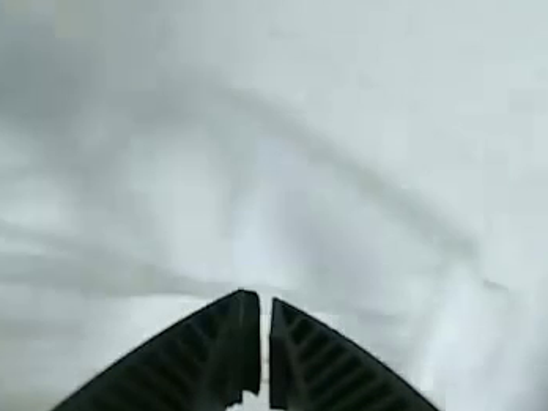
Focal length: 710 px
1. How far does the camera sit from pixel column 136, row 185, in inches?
7.3 in.
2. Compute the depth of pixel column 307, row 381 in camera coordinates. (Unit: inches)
4.3 in.
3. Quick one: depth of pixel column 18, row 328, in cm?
18.9 cm.
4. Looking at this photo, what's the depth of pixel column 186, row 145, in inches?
7.2 in.
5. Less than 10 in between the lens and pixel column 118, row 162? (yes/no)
Yes.
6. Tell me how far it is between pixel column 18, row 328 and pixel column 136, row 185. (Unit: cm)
4.9 cm.
